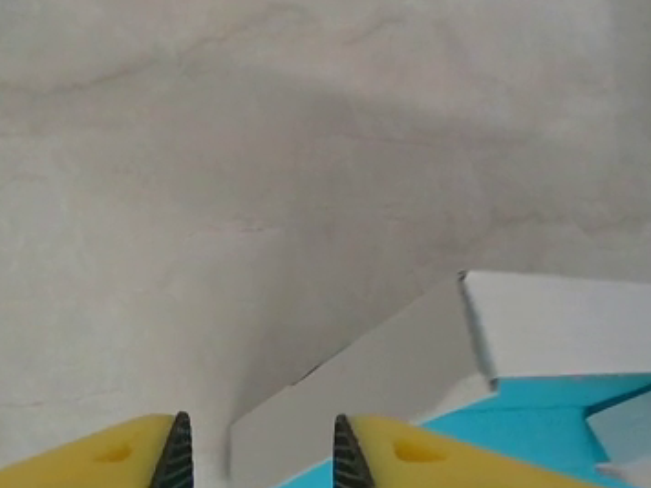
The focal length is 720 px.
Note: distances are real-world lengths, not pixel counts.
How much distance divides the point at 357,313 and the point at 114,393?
0.107m

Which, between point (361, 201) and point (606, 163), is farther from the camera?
point (606, 163)

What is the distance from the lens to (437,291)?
0.592 feet

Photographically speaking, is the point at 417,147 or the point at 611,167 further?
the point at 611,167

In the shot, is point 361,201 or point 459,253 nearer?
point 361,201

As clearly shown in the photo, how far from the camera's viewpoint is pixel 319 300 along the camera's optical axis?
0.297 m

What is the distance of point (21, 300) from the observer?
0.232m

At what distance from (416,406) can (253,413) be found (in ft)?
0.293

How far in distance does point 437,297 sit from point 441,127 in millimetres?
187

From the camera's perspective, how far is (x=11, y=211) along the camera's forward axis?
23.3 centimetres

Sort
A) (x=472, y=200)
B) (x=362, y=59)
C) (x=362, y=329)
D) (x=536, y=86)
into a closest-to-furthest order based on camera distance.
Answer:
1. (x=362, y=329)
2. (x=362, y=59)
3. (x=472, y=200)
4. (x=536, y=86)

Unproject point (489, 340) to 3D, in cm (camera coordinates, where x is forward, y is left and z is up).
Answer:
(16.8, -3.6, -2.1)

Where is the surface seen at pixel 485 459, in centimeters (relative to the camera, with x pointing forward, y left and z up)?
(7.8, -1.6, -2.2)

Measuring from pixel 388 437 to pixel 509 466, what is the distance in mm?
13

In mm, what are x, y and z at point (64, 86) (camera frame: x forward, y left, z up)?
(249, 94, 57)

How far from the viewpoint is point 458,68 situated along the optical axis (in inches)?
14.30

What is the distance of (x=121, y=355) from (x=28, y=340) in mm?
32

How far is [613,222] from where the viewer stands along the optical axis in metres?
0.412

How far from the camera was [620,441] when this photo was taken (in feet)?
1.225

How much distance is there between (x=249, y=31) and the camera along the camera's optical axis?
0.297 m

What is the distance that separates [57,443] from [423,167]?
19.8cm

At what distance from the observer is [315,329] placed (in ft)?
0.964

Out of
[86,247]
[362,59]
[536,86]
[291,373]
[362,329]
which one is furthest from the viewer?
[536,86]
